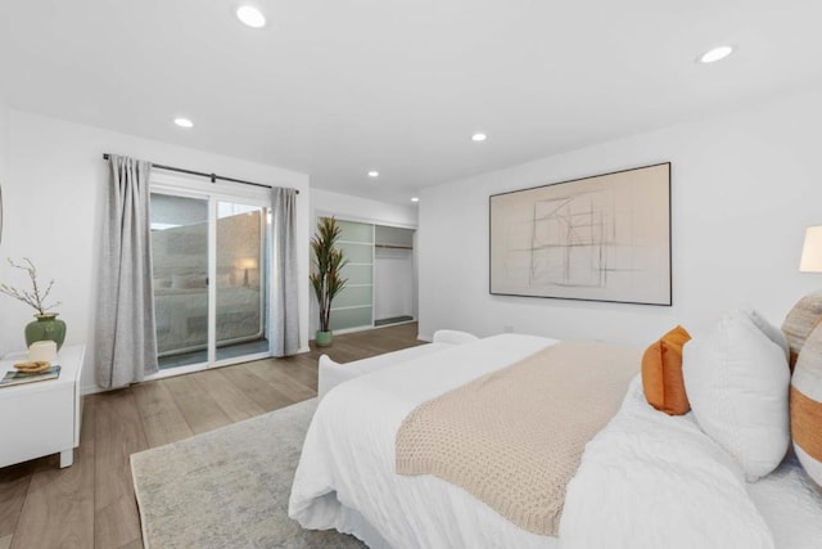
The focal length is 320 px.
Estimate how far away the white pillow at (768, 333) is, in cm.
102.8
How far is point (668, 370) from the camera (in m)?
1.090
